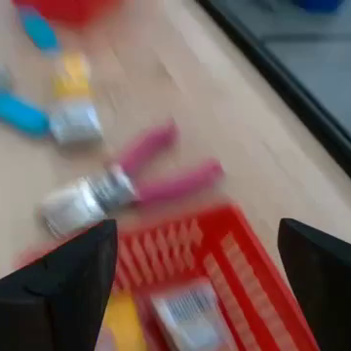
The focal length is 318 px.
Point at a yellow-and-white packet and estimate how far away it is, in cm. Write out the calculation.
Position in the image: (185, 314)
Opposite edges: (163, 333), (220, 312)
Size in pixels = √((220 - 163)² + (333 - 312)²) = 61 px
True size ≈ 3.3 cm
Depth = focal length × true size / size in pixels = 318 × 3.3 / 61 = 17.2 cm
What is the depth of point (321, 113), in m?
0.314
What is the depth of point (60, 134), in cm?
23.4
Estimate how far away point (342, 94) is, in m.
1.944
